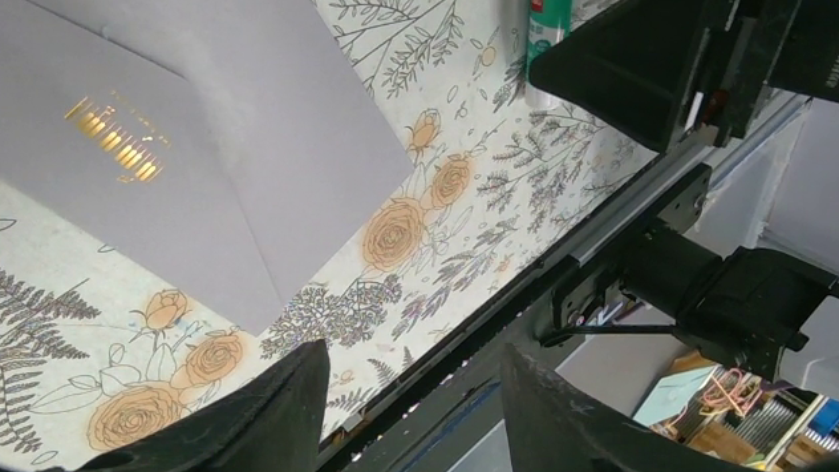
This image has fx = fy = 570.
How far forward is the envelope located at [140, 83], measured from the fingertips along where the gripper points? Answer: Roughly 82 mm ahead of the tips.
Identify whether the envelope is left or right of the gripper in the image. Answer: Left, judging by the image.
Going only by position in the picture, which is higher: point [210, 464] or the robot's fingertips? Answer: The robot's fingertips are higher in the picture.
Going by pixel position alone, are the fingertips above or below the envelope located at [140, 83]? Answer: In the picture, the fingertips are below the envelope located at [140, 83].
